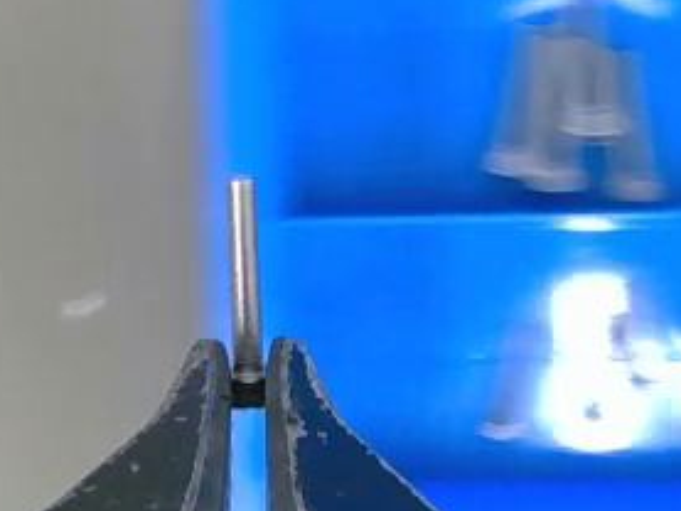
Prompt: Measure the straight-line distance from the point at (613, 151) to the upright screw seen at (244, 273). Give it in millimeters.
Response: 180 mm

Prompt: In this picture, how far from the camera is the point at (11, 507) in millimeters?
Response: 310 mm

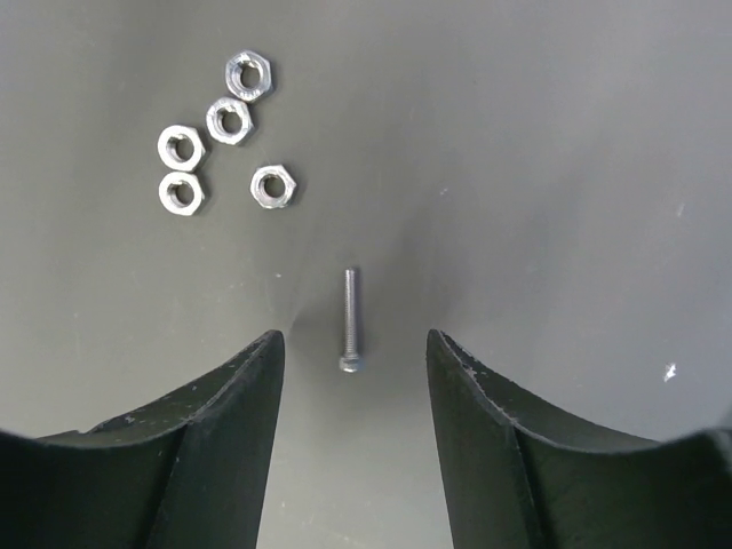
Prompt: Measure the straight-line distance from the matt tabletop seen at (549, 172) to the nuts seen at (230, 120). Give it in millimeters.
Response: 103 mm

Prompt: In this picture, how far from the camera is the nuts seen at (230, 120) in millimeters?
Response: 140 mm

